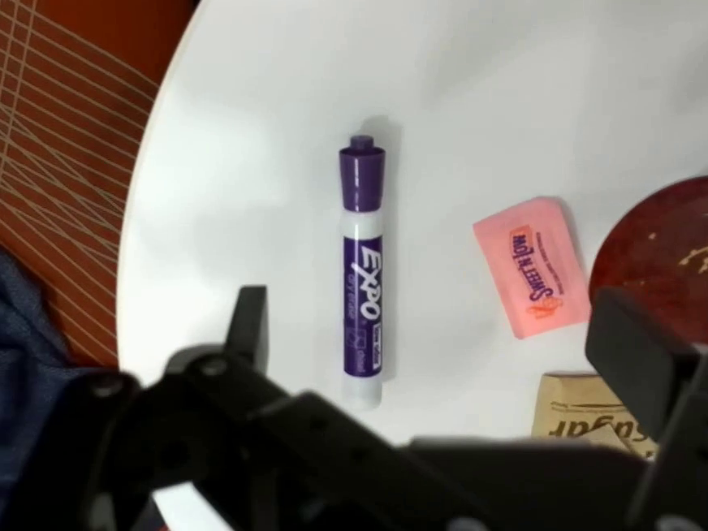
Can the hand, opened 2 cm, get around the pink packet? -> Nope.
